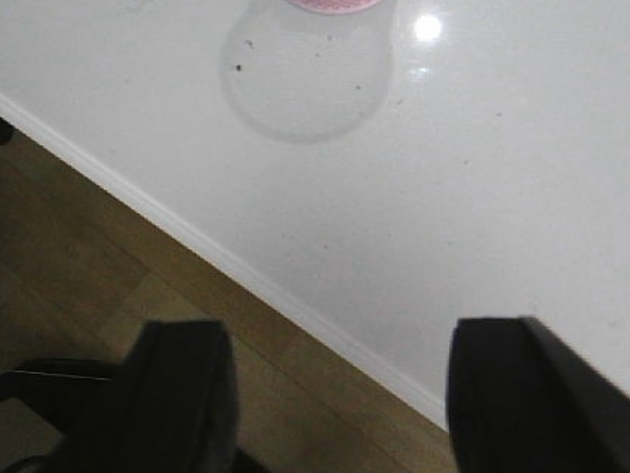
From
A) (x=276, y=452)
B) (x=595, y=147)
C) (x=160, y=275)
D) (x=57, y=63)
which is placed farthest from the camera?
(x=160, y=275)

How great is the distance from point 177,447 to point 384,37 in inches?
13.22

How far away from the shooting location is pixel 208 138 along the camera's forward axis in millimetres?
375

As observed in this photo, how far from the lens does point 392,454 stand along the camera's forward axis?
43.23 inches

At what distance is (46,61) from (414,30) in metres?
0.200

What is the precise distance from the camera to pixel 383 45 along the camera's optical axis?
387 mm

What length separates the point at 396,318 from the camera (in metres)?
0.346

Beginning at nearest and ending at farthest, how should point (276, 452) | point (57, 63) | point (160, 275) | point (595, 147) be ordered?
point (595, 147)
point (57, 63)
point (276, 452)
point (160, 275)

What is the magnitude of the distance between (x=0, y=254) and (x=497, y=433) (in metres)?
1.269

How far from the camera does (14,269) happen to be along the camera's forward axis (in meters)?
1.226

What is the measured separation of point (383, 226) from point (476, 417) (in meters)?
0.265

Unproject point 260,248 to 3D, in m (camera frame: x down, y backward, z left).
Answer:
(0.006, -0.358, 0.027)

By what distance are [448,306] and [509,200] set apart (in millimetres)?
62

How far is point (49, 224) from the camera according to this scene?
124.3 cm

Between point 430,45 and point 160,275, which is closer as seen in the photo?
point 430,45

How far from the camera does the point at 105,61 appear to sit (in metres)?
0.390

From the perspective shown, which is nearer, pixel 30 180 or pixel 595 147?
pixel 595 147

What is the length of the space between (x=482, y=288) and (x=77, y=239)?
3.297 feet

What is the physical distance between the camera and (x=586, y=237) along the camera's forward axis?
13.94 inches

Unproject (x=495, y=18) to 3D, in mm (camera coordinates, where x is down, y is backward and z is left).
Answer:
(-119, -390, -99)

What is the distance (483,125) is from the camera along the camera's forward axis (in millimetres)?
372

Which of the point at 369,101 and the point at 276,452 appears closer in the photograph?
the point at 369,101

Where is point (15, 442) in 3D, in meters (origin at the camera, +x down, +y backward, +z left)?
(0.233, -0.864, 0.340)
